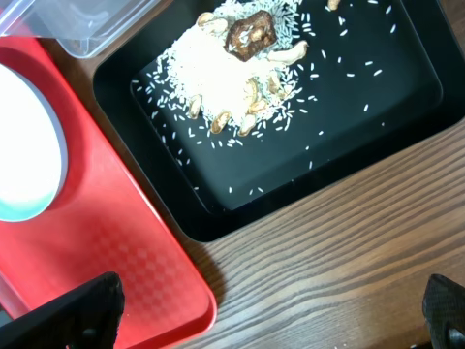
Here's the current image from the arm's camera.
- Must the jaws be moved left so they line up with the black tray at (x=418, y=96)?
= no
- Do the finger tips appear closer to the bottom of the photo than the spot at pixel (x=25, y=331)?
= no
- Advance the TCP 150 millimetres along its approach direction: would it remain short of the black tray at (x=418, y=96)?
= yes
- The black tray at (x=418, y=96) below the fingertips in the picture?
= no
